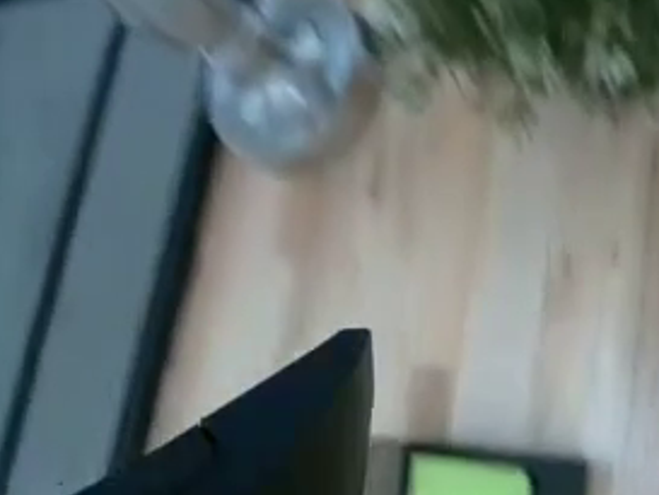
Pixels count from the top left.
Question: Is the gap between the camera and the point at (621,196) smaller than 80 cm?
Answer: yes

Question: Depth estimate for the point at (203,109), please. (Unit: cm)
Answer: about 60 cm

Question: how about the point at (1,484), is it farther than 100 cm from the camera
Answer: yes

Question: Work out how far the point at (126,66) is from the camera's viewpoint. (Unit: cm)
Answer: about 217 cm

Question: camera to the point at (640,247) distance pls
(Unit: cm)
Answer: about 39 cm

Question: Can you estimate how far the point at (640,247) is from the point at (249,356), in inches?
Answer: about 10 in

